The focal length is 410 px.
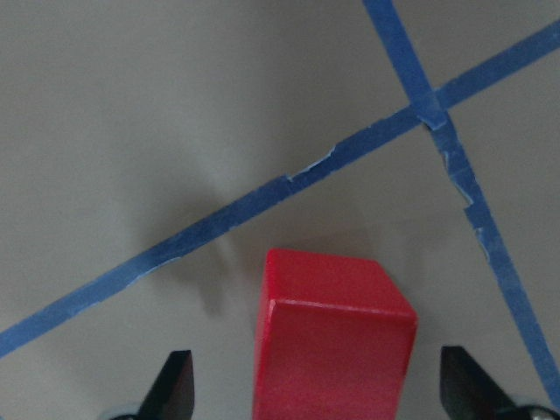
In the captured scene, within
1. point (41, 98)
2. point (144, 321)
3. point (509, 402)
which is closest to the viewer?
point (509, 402)

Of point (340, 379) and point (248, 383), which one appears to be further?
point (248, 383)

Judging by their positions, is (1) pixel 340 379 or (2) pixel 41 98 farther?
(2) pixel 41 98

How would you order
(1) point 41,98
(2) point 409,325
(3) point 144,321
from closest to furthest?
(2) point 409,325, (1) point 41,98, (3) point 144,321

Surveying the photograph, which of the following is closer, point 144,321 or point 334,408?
point 334,408

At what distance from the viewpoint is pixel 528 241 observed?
0.179 m

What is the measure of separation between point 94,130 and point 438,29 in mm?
139

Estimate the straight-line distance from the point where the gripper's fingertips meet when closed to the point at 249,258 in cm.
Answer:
4.8

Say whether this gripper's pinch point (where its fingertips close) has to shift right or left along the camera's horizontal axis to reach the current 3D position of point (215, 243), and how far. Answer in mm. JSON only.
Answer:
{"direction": "left", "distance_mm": 41}

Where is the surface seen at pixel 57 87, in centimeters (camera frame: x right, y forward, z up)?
(-8.6, 15.4, 4.7)

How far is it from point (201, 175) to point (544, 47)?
5.72 inches

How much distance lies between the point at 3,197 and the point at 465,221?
0.192 meters

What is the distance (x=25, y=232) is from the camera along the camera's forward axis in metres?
0.167

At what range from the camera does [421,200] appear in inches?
6.78

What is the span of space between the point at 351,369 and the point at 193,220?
0.279 feet

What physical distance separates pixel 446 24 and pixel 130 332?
0.183m

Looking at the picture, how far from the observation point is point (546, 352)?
194 millimetres

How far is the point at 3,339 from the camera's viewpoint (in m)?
0.178

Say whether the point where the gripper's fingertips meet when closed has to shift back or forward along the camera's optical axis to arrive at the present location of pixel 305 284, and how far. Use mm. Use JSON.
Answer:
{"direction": "back", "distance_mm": 19}

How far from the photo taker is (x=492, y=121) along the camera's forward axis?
16.5 cm

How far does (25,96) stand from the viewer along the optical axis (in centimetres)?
15.4

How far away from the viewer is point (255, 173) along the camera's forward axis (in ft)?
0.545

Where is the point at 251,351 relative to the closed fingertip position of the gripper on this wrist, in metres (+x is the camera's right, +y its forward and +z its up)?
(-0.027, 0.026, -0.007)

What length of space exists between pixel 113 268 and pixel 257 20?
11.6cm

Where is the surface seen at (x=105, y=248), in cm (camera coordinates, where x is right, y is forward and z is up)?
(-7.4, 17.1, -1.5)

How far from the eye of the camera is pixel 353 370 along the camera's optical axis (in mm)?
130

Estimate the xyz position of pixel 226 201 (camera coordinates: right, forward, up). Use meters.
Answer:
(-0.023, 0.168, 0.004)
